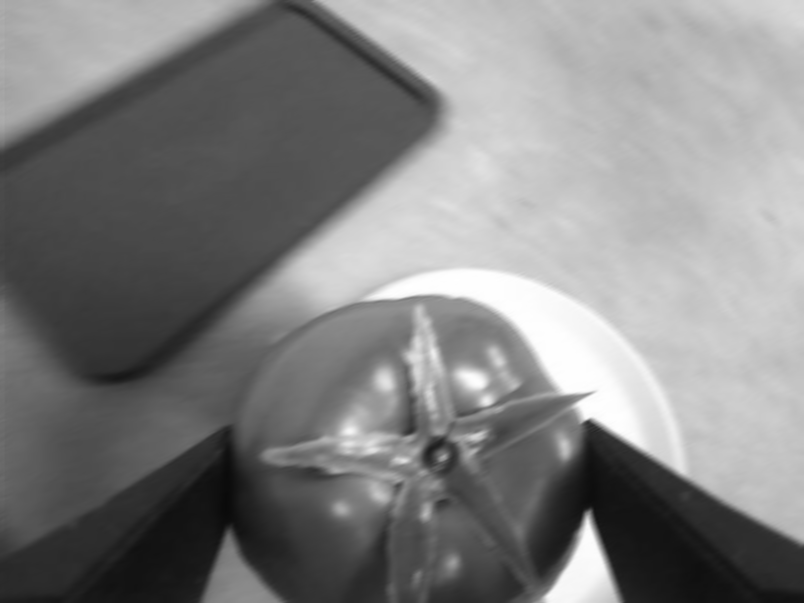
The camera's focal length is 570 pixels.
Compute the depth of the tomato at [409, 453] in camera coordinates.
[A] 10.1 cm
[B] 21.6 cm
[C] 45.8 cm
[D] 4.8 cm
A
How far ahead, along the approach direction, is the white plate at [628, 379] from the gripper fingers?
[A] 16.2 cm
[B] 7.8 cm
A
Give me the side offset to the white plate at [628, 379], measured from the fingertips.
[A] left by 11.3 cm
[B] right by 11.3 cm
B
